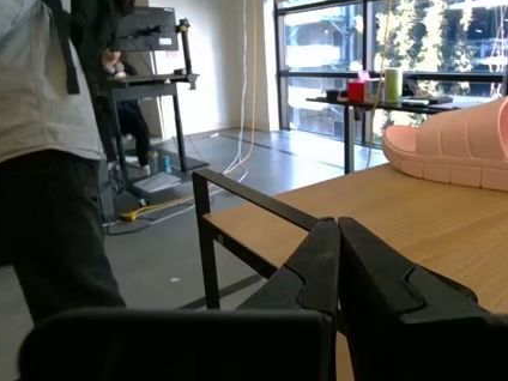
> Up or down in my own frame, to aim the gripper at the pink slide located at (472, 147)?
Go down.
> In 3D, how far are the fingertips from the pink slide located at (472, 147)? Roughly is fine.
22 centimetres away.
